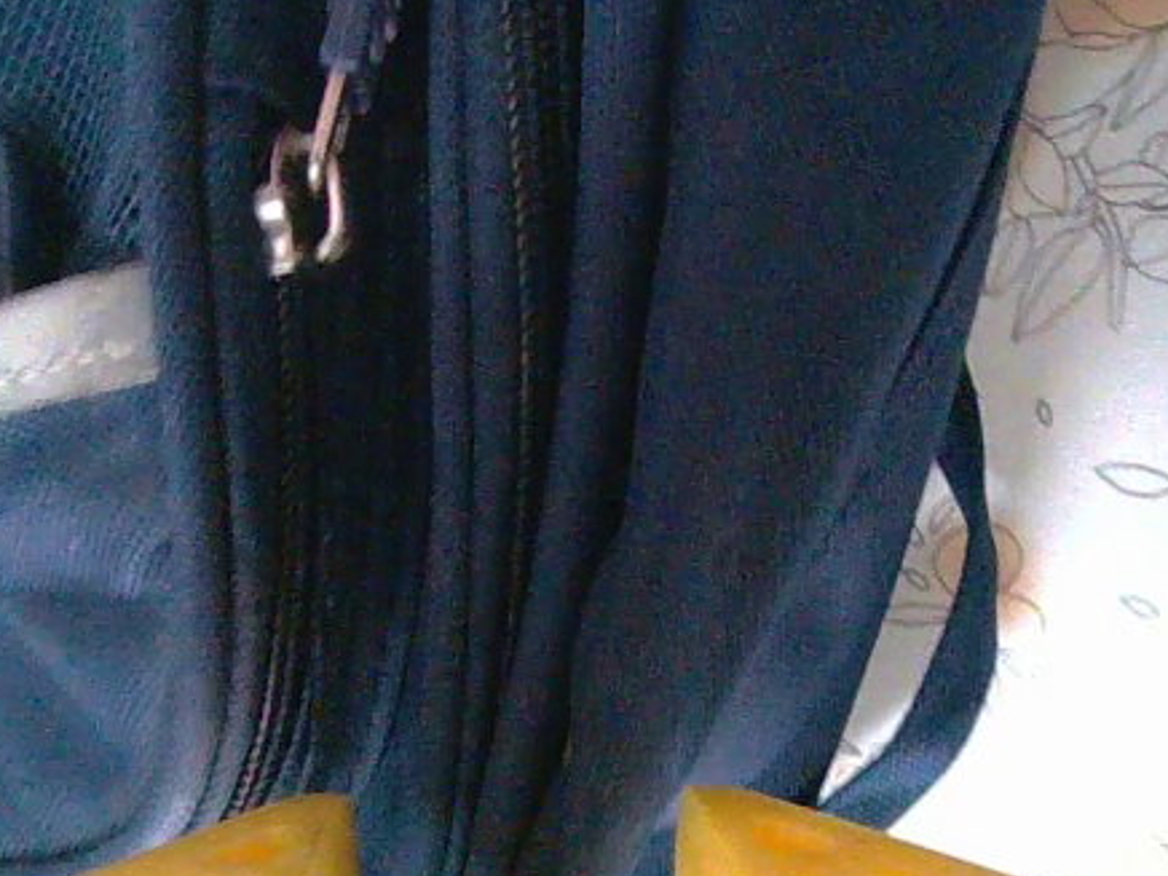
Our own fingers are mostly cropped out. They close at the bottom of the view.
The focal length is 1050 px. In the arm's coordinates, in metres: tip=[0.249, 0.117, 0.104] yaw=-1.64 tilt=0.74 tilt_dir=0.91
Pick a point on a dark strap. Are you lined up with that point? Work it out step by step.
Dark strap: at (952, 657)
Spot straight below the gripper: (632, 769)
Gap right in the image ≈ 0.015 m
Gap up in the image ≈ -0.001 m
Image right, in the arm's axes = (cos(yaw), sin(yaw)) = (cos(-1.64), sin(-1.64)) = (-0.069, -0.998)
Image up, in the arm's axes = (-sin(yaw), cos(yaw)) = (0.998, -0.069)
Move = gap right * image right + gap up * image up = 0.015 * (-0.069, -0.998) + (-0.001) * (0.998, -0.069) = (-0.002, -0.015) m
Target = tip + move = (0.249, 0.117) + (-0.002, -0.015) = (0.247, 0.102) m
Length of the move = sqrt((-0.002)^2 + (-0.015)^2) = 0.015 m
Lined up (within 0.02 m)? 0.015 < 0.02, so yes
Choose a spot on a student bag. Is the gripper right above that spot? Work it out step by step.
Student bag: at (764, 202)
Spot straight below the gripper: (632, 769)
Gap right in the image ≈ 0.011 m
Gap up in the image ≈ 0.059 m
Image right, in the arm's axes = (cos(yaw), sin(yaw)) = (cos(-1.64), sin(-1.64)) = (-0.069, -0.998)
Image up, in the arm's axes = (-sin(yaw), cos(yaw)) = (0.998, -0.069)
Move = gap right * image right + gap up * image up = 0.011 * (-0.069, -0.998) + 0.059 * (0.998, -0.069) = (0.058, -0.015) m
Target = tip + move = (0.249, 0.117) + (0.058, -0.015) = (0.307, 0.102) m
Length of the move = sqrt(0.058^2 + (-0.015)^2) = 0.060 m
Lined up (within 0.02 m)? 0.060 >= 0.02, so no
